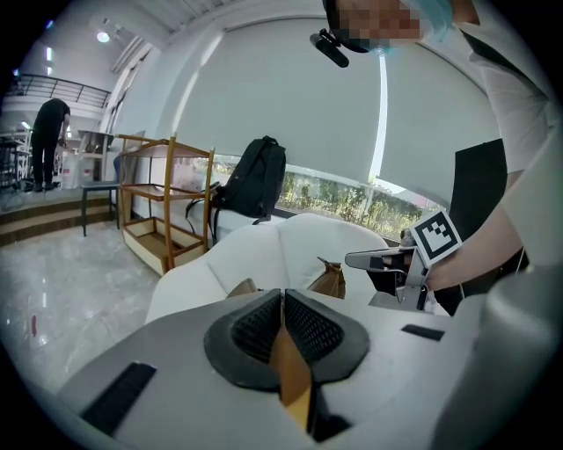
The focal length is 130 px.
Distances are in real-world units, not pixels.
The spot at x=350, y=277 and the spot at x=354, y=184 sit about 64.0 cm from each other.
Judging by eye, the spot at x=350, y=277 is 43.6 cm from the camera.
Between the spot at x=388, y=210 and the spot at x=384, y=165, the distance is 32.4 cm.
